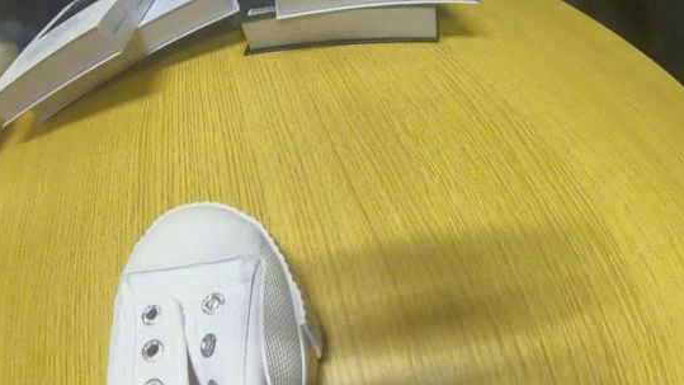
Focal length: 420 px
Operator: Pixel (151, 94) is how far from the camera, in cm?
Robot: 32
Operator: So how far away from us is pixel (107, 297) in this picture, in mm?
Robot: 204
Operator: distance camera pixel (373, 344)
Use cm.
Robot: 17
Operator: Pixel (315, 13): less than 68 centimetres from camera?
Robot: Yes.
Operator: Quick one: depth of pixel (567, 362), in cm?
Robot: 15
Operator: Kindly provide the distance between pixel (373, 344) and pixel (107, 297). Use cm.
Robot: 15
